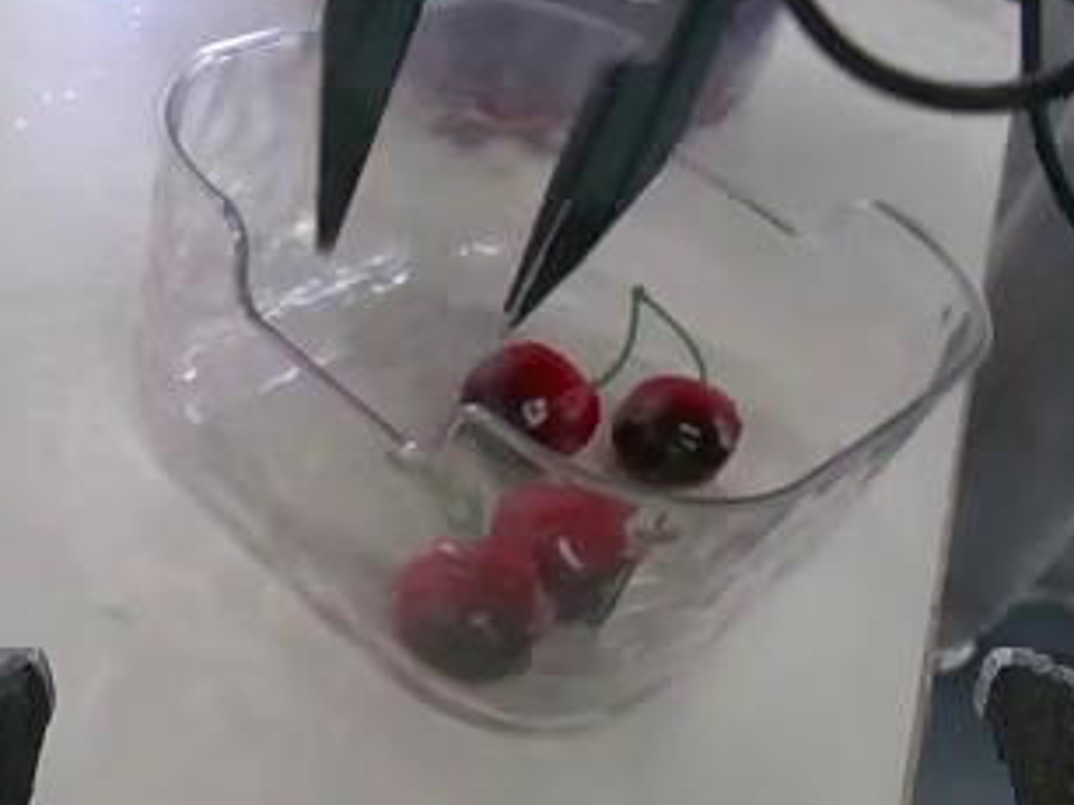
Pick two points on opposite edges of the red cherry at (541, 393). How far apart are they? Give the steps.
Physical size ≈ 3.1 cm
Opposite edges: (485, 361), (598, 425)
Size in the image = √((598 − 485)² + (425 − 361)²) = 130 px
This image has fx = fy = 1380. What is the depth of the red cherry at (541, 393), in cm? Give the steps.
Depth = focal length × physical size / size in the image = 1380 × 3.1 / 130 = 32.9 cm
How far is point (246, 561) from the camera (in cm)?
29.0
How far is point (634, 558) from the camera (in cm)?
27.0
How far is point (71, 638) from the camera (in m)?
0.264
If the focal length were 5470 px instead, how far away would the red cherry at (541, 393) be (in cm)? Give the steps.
Depth = focal length × physical size / size in the image = 5470 × 3.1 / 130 = 130.4 cm
